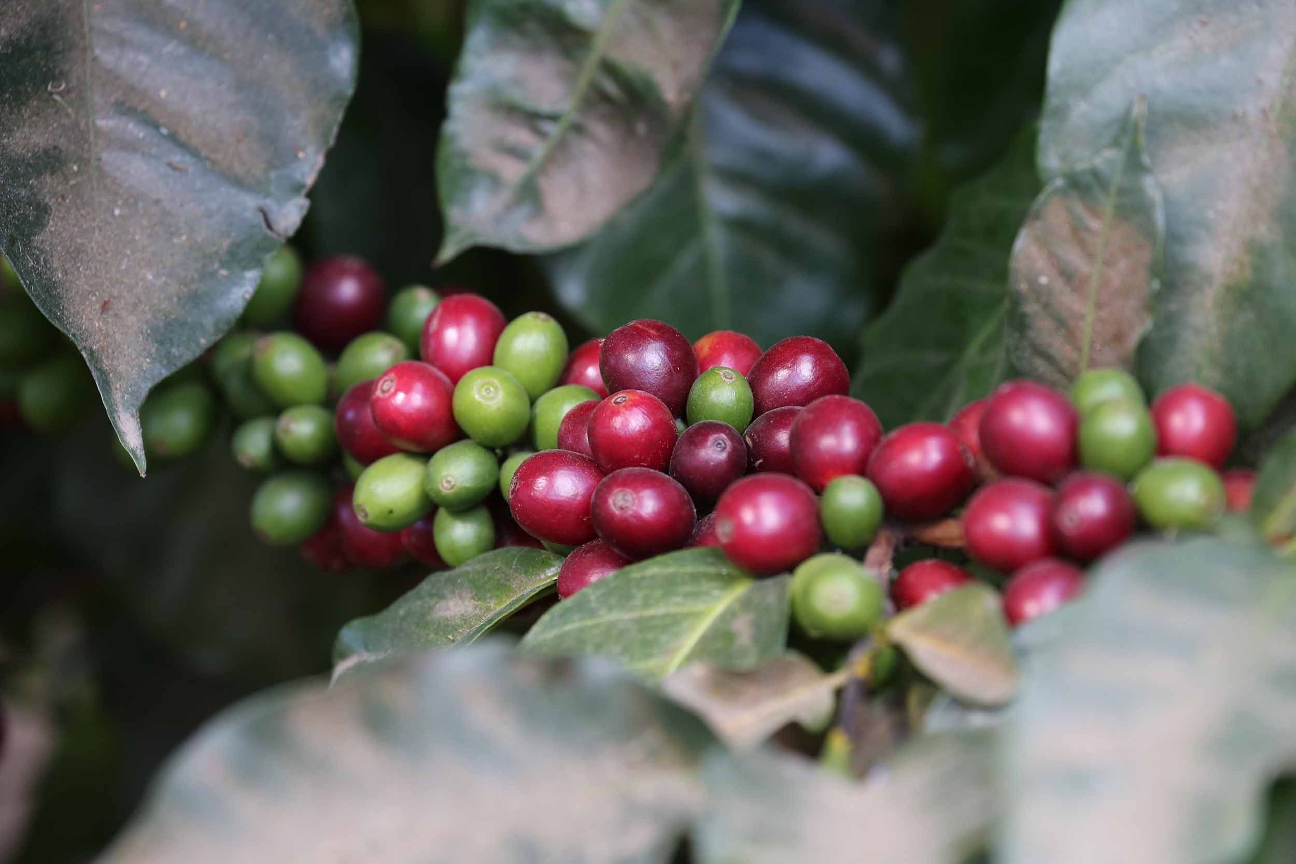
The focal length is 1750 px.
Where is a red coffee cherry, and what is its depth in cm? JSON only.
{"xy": [642, 512], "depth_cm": 25.3}
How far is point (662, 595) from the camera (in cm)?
24.8
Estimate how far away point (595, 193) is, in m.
0.34
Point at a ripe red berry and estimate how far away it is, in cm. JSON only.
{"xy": [796, 373], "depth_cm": 27.2}
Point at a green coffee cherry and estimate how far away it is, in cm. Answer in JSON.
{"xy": [835, 597], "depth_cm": 23.0}
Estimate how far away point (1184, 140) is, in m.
0.27
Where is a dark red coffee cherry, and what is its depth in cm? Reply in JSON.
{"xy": [768, 522], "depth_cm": 24.2}
